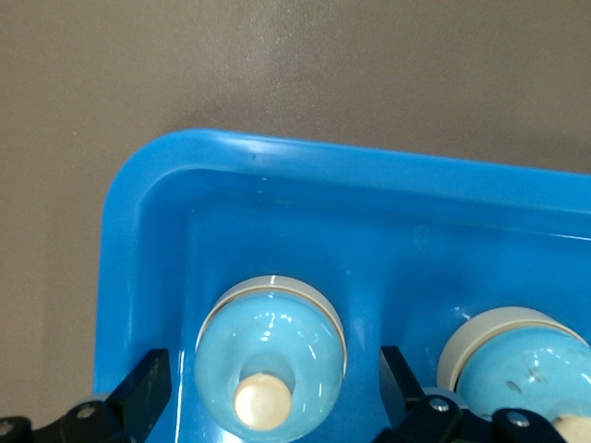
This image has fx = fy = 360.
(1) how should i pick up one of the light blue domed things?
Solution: grip it gently around its sides, since the glossy surface could be slippery.
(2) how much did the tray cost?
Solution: i can't tell what it cost from a photo.
(3) Calculate the distance from the spot at column 209, row 394 to the pale blue bell at column 270, row 354. I need it in m.
Solution: about 0.028 metres
(4) How far does the spot at column 318, row 342 lie from the point of view of this shot? I need it in m.
Solution: about 0.125 metres
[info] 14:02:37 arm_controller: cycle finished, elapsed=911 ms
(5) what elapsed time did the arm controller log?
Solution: 911 ms
(6) Which is nearer to us in this shot, the pale blue bell at column 270, row 354 or the spot at column 416, row 46?
Solution: the pale blue bell at column 270, row 354
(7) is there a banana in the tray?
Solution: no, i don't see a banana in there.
